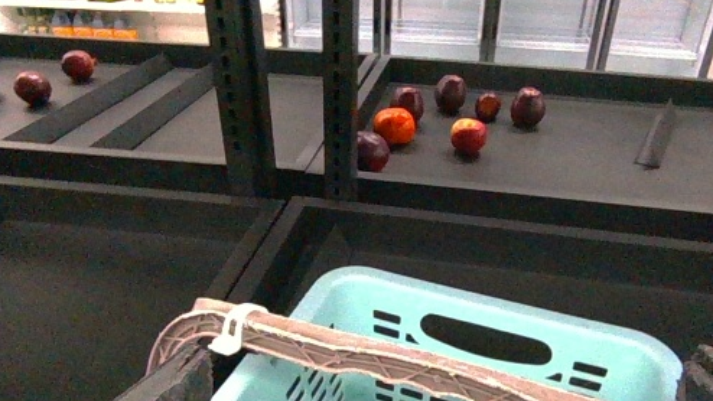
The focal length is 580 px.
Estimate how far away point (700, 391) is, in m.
0.093
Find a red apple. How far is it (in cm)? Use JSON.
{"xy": [469, 133], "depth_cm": 116.4}
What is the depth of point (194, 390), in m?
0.088
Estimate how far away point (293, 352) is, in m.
0.264
